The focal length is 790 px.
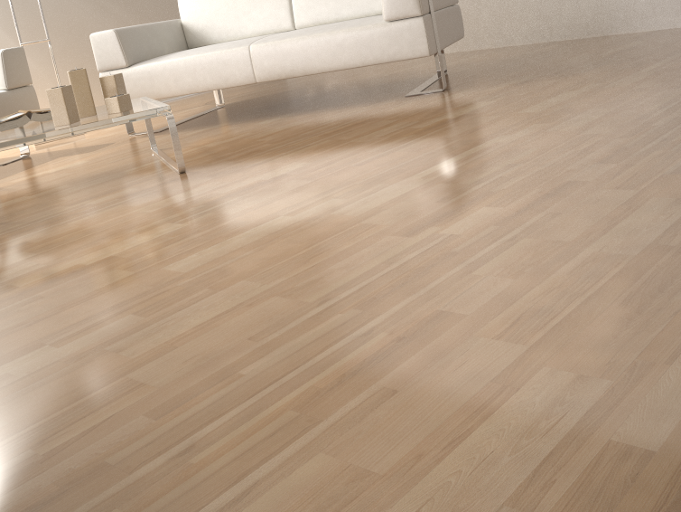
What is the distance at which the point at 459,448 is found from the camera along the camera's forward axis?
916 mm

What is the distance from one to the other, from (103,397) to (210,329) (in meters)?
0.22

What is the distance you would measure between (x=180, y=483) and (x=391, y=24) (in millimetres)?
2859

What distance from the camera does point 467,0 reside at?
526 centimetres

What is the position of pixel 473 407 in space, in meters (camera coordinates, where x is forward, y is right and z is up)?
(0.99, 0.16, -0.18)

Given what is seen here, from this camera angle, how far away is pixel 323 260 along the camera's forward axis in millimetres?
1631

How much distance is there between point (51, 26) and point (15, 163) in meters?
1.65

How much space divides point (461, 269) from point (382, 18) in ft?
8.12

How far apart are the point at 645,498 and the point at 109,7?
18.4 ft

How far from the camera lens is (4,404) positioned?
1.28 meters

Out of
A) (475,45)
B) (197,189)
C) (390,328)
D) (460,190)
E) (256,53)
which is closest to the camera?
(390,328)

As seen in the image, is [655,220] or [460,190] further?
[460,190]

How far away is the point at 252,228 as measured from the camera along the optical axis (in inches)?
77.8

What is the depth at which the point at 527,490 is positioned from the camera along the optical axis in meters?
0.82

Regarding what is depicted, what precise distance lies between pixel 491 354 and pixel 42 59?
16.4ft

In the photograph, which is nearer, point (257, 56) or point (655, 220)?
point (655, 220)

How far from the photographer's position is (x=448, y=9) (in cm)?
391

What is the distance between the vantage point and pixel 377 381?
1100mm

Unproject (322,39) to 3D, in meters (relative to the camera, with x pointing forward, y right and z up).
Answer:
(3.62, -0.09, 1.01)

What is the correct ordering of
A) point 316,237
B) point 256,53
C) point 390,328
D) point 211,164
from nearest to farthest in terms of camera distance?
point 390,328, point 316,237, point 211,164, point 256,53

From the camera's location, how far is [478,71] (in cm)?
418

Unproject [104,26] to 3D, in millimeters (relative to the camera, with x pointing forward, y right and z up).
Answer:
(5603, -1708, 1639)
